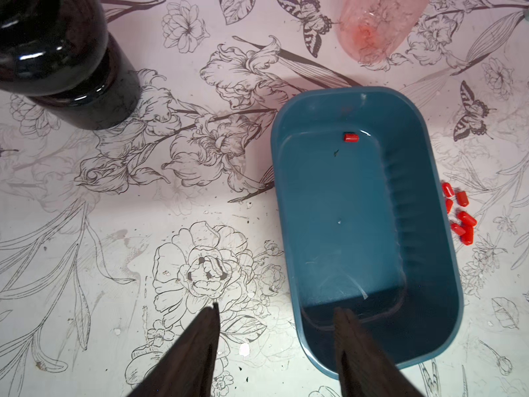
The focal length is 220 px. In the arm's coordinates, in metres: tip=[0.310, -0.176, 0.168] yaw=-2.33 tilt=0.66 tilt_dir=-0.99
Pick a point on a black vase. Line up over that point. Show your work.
Black vase: pixel (47, 53)
Where the gripper would land: (253, 269)
Error right in the picture ~ -0.148 m
Error up in the picture ~ 0.149 m
Picture right, in the arm's axes = (cos(yaw), sin(yaw)) = (cos(-2.33), sin(-2.33)) = (-0.688, -0.725)
Picture up, in the arm's axes = (-sin(yaw), cos(yaw)) = (0.725, -0.688)
Move = error right * picture right + error up * picture up = -0.148 * (-0.688, -0.725) + 0.149 * (0.725, -0.688) = (0.210, 0.005) m
Goal = tip + move = (0.310, -0.176) + (0.210, 0.005) = (0.520, -0.171) m
Length of the move = sqrt(0.210**2 + 0.005**2) = 0.210 m
Lined up before the move (within 0.02 m)? 0.210 >= 0.02, so no
